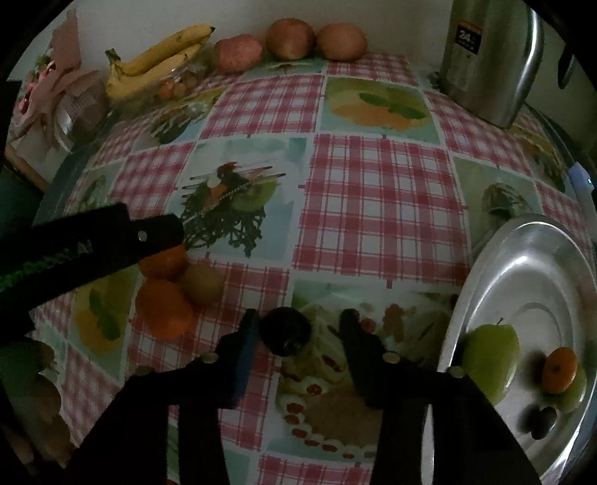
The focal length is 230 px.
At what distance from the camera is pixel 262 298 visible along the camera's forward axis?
0.461 ft

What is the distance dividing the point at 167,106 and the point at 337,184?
30.7cm

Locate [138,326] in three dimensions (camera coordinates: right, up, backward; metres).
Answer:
(-0.127, -0.056, -0.145)

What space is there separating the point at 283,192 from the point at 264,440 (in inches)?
6.75

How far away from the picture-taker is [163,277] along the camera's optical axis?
0.132 meters

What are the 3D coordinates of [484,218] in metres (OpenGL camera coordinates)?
(0.148, 0.030, -0.135)

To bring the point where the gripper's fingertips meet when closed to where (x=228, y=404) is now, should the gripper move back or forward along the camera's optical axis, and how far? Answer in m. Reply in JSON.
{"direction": "back", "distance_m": 0.067}

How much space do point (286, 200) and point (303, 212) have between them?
0.053ft

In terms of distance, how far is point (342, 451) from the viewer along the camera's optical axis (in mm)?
100

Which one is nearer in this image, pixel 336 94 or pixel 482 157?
pixel 482 157

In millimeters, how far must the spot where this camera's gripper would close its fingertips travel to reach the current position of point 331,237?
56

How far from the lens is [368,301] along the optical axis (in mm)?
131

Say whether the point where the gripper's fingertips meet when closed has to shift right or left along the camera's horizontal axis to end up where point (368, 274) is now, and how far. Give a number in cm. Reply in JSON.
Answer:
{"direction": "right", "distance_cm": 4.2}

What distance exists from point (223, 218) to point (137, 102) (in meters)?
0.336

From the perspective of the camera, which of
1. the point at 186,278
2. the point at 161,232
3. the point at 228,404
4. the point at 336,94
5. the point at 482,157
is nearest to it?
the point at 228,404

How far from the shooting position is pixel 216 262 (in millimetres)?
153

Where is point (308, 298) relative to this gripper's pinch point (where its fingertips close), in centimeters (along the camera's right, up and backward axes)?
(0.5, 1.1, -0.7)

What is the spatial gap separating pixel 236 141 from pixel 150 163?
11.2cm

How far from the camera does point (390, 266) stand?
135 mm

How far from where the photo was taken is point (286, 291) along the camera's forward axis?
0.458ft

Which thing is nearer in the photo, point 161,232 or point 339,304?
point 161,232

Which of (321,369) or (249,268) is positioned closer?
(321,369)

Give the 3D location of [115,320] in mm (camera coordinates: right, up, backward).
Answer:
(-161, -56, -150)

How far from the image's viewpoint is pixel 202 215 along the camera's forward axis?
170 millimetres

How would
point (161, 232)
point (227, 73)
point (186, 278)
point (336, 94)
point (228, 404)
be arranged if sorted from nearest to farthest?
point (228, 404)
point (161, 232)
point (186, 278)
point (336, 94)
point (227, 73)

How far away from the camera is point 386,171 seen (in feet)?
0.523

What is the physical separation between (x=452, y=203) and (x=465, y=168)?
0.048 metres
